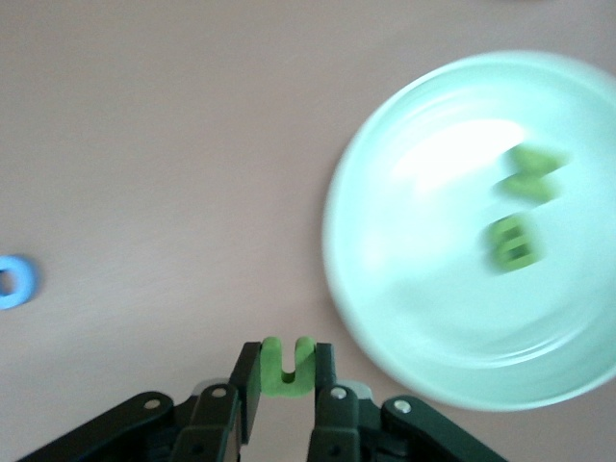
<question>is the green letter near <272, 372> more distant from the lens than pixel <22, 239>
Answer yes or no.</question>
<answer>No</answer>
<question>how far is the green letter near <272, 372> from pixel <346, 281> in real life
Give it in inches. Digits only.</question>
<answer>3.4</answer>
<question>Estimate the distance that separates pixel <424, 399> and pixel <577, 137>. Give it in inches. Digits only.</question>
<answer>7.2</answer>
